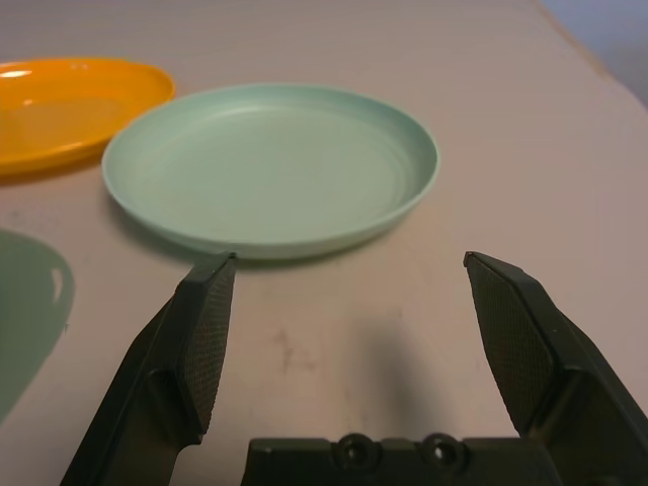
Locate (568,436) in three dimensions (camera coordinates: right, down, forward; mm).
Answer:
(50, 39, 78)

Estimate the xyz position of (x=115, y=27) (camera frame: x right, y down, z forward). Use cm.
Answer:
(-24.4, -25.9, 47.5)

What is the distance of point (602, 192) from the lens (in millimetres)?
244

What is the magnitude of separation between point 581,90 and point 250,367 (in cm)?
37.9

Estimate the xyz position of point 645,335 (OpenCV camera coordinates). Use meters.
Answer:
(0.144, 0.041, 0.174)

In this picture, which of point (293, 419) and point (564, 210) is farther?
point (564, 210)

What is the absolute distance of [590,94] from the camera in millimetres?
350

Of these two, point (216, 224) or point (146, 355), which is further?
point (216, 224)

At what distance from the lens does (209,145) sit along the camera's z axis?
0.886 ft

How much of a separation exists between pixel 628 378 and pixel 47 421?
22.0cm

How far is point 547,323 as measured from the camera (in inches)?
3.35

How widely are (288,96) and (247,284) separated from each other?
18.7 cm

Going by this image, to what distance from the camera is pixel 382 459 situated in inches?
2.36

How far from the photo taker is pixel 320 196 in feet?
0.759

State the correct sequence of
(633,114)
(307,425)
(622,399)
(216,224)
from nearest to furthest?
1. (622,399)
2. (307,425)
3. (216,224)
4. (633,114)

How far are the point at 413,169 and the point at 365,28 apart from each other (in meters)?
0.321

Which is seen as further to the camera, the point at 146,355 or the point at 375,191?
the point at 375,191

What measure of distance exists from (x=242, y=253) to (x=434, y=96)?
0.246m

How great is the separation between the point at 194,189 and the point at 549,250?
0.199m

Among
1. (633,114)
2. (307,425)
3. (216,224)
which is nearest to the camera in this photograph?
(307,425)

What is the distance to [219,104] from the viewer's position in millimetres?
298

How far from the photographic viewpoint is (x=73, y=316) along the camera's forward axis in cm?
17.0

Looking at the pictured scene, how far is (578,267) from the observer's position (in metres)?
0.202
